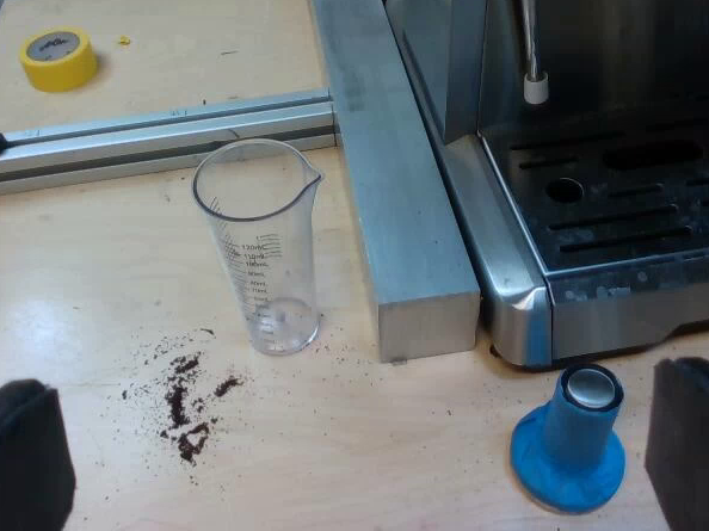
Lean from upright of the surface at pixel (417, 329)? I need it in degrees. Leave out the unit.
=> 0
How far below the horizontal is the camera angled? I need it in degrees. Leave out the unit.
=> 49
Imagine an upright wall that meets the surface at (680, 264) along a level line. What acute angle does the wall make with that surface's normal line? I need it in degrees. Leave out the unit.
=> 16
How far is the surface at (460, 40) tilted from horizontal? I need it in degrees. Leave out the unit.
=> 86
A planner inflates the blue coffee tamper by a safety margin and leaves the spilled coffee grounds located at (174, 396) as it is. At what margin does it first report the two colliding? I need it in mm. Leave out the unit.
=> 159
